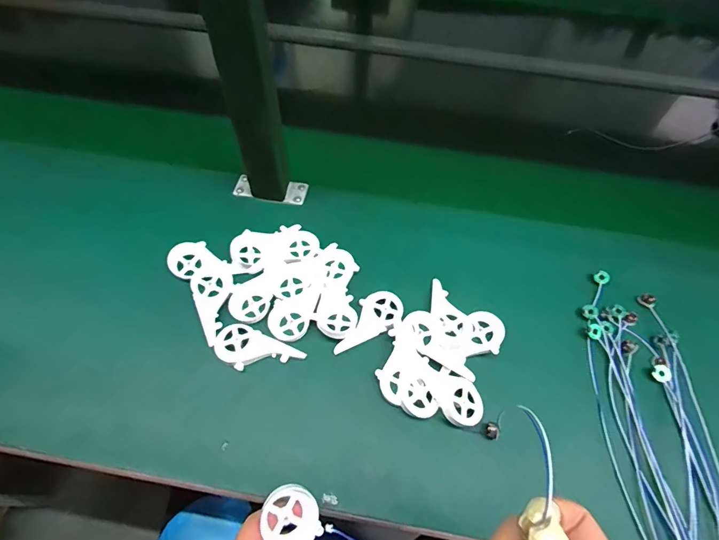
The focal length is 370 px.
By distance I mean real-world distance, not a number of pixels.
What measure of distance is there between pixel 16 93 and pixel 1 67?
69.5 centimetres

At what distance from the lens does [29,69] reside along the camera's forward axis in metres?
1.29

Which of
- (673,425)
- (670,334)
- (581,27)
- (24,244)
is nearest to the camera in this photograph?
(673,425)

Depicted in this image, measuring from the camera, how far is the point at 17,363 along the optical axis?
0.85 meters

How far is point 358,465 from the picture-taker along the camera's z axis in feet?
1.18

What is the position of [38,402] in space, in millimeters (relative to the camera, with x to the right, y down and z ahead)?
(-741, 305, 861)

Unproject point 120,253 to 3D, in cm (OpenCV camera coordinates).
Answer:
(-62.6, -4.3, 97.9)

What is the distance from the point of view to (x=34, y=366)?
0.87 meters

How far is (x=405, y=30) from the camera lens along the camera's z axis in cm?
117.7

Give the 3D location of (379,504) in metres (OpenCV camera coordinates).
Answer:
(0.018, 0.214, 0.340)

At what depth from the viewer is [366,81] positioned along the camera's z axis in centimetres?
132.2

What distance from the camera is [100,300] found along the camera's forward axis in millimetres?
969

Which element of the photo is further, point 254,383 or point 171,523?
point 171,523

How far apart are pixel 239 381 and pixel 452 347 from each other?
23.0 cm

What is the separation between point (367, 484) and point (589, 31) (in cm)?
138.4

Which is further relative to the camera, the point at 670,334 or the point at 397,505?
the point at 670,334

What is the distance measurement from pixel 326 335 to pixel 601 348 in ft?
1.02

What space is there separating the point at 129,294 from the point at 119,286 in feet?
0.11

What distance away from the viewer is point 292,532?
0.30 meters

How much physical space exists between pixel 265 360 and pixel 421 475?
0.19 m

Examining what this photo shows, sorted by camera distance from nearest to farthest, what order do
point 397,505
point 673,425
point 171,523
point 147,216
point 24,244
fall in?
point 397,505
point 673,425
point 171,523
point 24,244
point 147,216

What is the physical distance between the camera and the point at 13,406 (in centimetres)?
84.6

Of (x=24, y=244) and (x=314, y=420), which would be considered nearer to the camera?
(x=314, y=420)
